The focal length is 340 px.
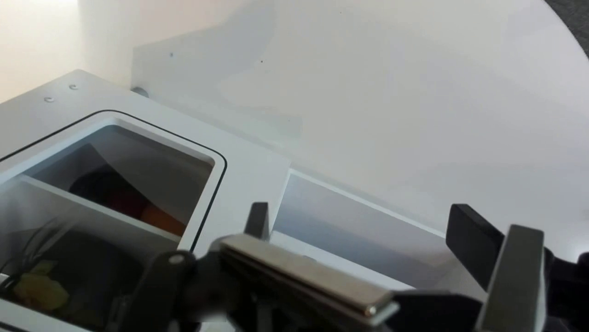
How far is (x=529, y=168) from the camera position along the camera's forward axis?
405mm

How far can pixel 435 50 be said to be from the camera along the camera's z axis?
1.156 feet

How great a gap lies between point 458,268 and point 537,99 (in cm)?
21.2

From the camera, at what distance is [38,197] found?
10.18 inches

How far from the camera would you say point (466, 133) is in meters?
0.394

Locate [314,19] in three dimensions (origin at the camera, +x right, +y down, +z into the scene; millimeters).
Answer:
(20, -157, 357)

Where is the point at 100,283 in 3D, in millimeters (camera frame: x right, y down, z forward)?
(-135, 80, 234)

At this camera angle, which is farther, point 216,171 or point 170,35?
point 170,35

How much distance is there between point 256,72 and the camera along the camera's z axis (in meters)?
0.399

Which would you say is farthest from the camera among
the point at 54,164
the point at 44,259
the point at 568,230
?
the point at 568,230

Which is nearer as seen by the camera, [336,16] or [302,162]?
[336,16]

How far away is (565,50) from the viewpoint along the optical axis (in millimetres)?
333

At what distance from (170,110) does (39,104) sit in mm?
114

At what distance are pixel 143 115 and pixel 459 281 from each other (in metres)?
0.407

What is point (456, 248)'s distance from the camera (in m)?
0.148

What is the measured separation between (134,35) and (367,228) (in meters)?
0.363

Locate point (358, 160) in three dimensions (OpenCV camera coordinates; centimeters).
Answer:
(8.1, -0.9, 43.7)

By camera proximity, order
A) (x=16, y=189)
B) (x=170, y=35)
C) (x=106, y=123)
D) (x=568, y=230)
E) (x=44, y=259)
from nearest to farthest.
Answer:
(x=44, y=259) < (x=16, y=189) < (x=106, y=123) < (x=170, y=35) < (x=568, y=230)

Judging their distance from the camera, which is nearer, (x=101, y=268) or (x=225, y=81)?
(x=101, y=268)

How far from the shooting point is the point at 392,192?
1.487ft

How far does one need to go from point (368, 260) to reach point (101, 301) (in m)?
0.311

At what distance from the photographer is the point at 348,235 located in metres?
0.420

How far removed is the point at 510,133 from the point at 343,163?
194 mm
